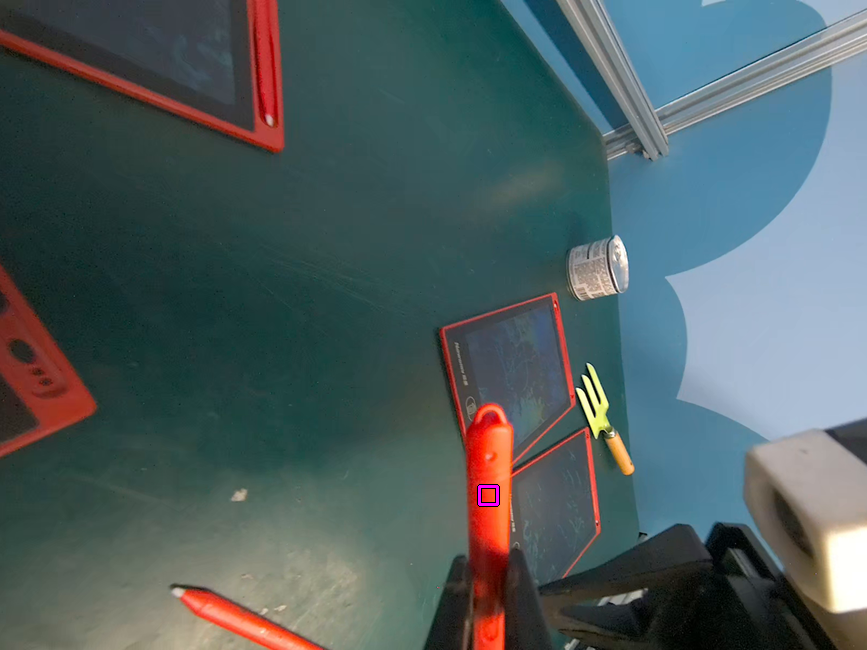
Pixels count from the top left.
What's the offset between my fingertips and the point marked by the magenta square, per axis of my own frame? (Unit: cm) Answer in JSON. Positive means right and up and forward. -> {"right_cm": 0.1, "up_cm": 2.7, "forward_cm": -0.5}
